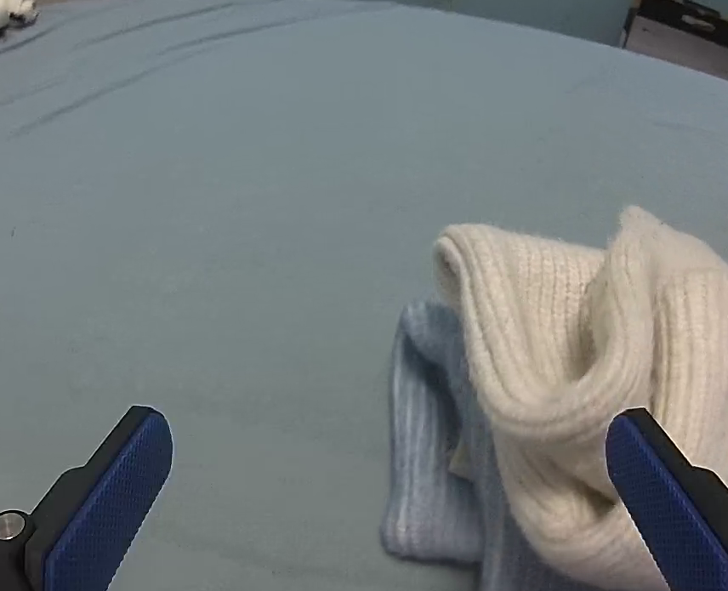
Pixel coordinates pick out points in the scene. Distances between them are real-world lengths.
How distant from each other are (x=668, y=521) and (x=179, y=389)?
0.980 feet

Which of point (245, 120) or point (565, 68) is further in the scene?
point (565, 68)

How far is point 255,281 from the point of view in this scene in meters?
0.379

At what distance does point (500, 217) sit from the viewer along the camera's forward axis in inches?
17.28

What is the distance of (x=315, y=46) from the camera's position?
608 millimetres

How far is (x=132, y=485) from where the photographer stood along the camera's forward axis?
3.82 inches

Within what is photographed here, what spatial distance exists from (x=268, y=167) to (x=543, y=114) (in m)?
0.322

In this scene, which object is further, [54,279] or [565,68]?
[565,68]

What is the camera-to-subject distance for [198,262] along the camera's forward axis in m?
0.386

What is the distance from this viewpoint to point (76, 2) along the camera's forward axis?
0.692 m

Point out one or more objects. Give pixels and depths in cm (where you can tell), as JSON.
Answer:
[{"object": "blue-sheeted bed", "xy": [176, 179], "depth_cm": 43.8}, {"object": "folded pale-blue knit", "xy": [433, 468], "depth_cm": 28.1}, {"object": "cream ribbed knit garment", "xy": [654, 375]}]

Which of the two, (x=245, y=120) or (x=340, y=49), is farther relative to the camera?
(x=340, y=49)

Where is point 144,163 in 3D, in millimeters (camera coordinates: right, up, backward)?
(-206, 119, -448)

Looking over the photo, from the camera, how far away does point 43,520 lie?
0.073 metres

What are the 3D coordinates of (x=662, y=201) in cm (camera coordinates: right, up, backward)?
(30.6, 9.3, -47.1)

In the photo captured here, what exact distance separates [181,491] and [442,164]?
0.358m

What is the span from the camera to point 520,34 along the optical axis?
27.39 inches

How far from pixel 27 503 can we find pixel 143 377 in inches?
4.67
